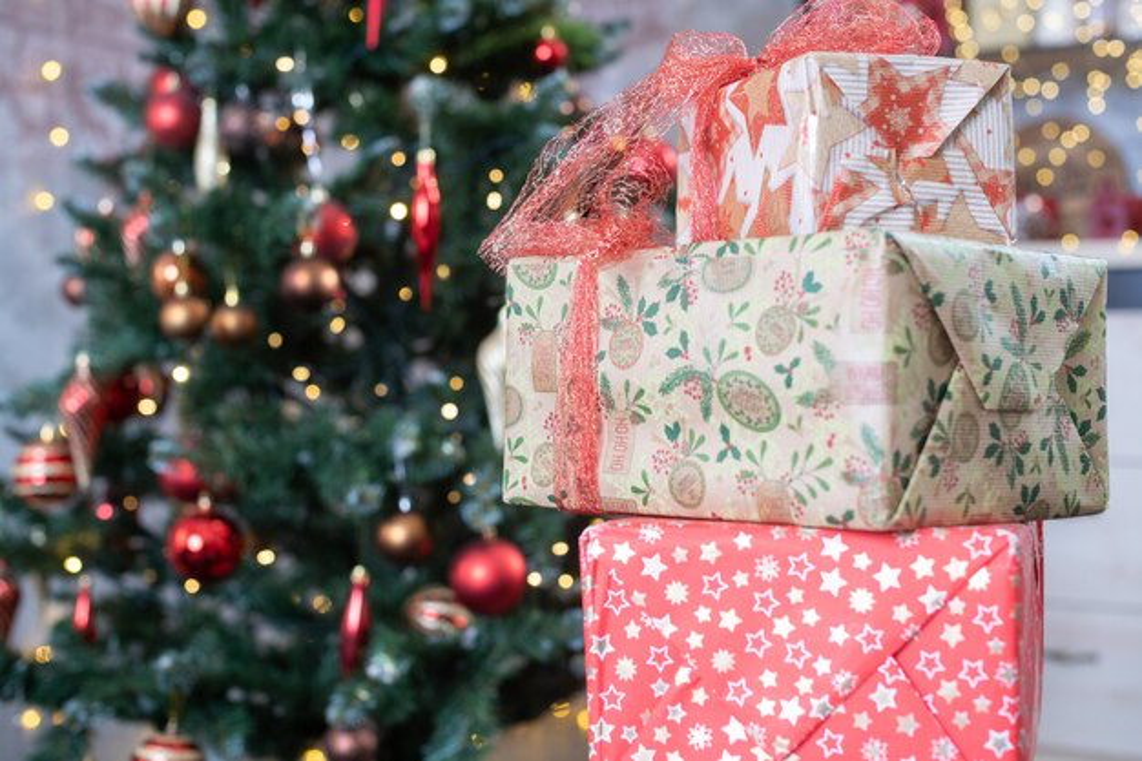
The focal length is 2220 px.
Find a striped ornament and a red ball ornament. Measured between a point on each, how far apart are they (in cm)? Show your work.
Striped ornament: pixel (44, 475), depth ≈ 202.5 cm
Red ball ornament: pixel (205, 544), depth ≈ 195.8 cm
Difference in the image plane ≈ 16.8 cm
Depth difference = 202.5 − 195.8 = 6.7 cm
Straight-line distance = √(difference in the image plane² + depth difference²) = √(16.8² + 6.7²) = 18.1 cm
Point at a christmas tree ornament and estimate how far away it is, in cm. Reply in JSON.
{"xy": [425, 223], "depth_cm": 194.2}
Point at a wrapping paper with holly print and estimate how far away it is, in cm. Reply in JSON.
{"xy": [827, 384], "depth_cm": 129.2}
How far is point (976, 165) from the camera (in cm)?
135.8
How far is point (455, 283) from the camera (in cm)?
204.1
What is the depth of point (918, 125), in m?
1.35
